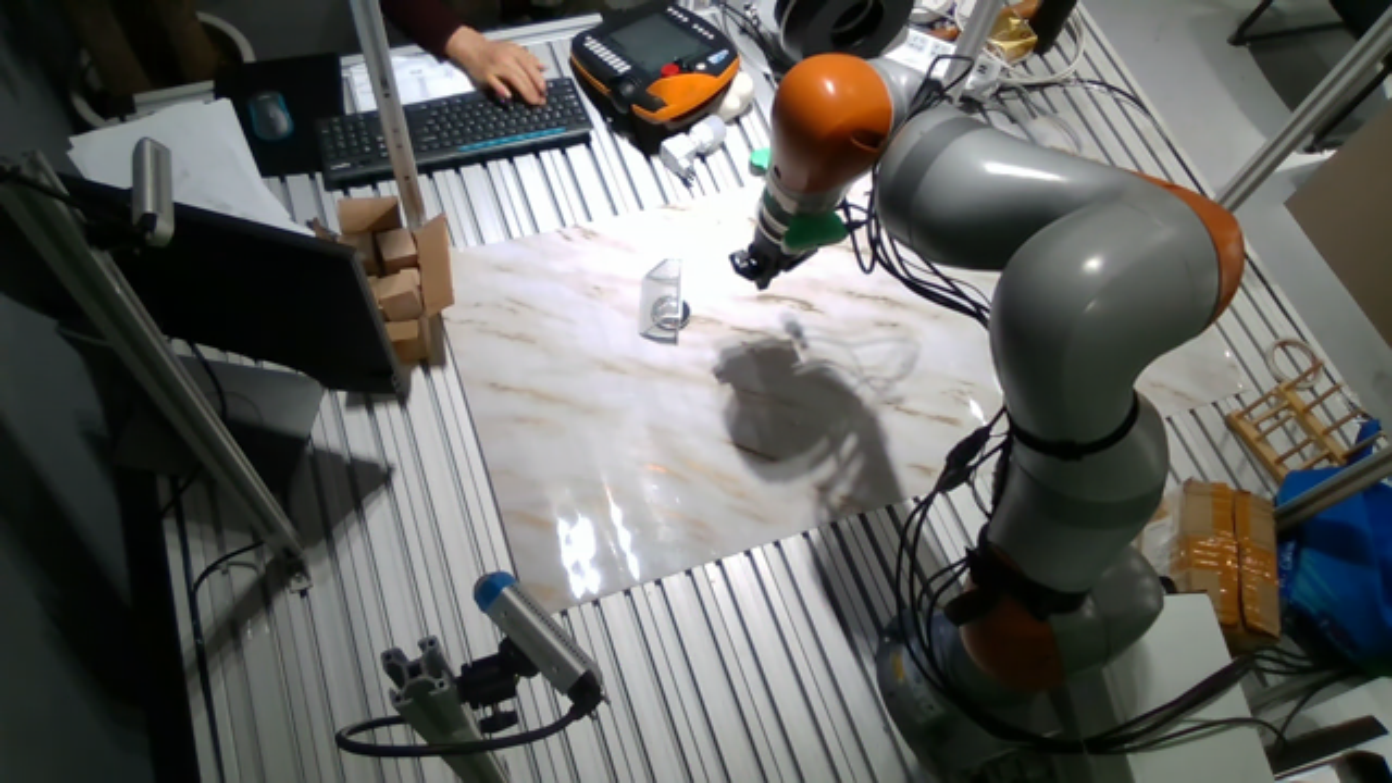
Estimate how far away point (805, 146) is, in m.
1.035
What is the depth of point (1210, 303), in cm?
76.5
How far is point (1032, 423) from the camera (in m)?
0.830
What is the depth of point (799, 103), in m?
1.015
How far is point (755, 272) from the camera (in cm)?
136.0
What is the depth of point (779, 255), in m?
1.275
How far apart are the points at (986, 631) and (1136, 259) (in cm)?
39.9
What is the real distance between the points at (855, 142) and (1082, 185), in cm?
26.0
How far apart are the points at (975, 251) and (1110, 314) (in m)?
0.182
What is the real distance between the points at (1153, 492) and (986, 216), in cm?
28.4
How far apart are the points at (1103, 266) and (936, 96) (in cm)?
35.9
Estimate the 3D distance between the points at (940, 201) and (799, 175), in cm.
24.2
